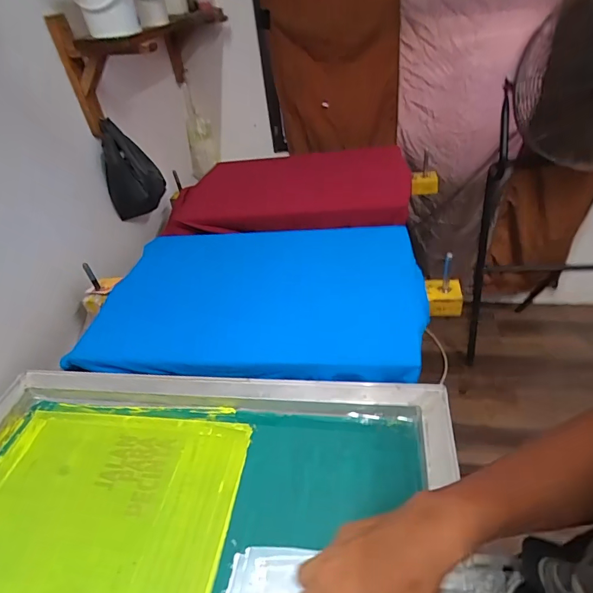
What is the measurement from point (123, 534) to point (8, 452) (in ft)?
0.78

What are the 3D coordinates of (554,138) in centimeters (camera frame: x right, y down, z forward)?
(78.0, -47.8, 123.7)

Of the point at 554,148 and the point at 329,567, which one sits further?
the point at 554,148

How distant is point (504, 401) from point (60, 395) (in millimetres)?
1490

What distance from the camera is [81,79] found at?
935 millimetres

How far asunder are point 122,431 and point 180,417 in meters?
0.08

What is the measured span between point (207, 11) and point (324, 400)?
1167 mm

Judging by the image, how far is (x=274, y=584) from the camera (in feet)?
1.38

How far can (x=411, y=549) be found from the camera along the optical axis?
0.28 m

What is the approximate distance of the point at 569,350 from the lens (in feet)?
5.48

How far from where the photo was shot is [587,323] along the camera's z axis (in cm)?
177.1

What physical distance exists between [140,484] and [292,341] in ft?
1.58

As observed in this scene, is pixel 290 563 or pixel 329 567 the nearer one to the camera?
pixel 329 567

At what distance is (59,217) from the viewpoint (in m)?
1.11

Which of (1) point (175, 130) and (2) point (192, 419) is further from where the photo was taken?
(1) point (175, 130)

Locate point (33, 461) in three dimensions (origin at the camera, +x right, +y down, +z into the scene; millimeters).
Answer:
(-366, 230, 569)

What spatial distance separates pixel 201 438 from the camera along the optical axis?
0.56 metres

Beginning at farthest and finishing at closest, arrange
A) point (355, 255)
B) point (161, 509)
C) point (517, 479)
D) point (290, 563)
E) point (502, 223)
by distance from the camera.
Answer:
point (502, 223) → point (355, 255) → point (161, 509) → point (290, 563) → point (517, 479)

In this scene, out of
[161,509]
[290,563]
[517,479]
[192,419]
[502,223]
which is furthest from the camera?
[502,223]

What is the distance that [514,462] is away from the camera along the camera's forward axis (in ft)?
1.04

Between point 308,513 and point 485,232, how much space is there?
141.8 cm

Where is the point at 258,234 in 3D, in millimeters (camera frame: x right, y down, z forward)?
(-90, -146, 960)

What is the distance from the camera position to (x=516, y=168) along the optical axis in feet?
4.72
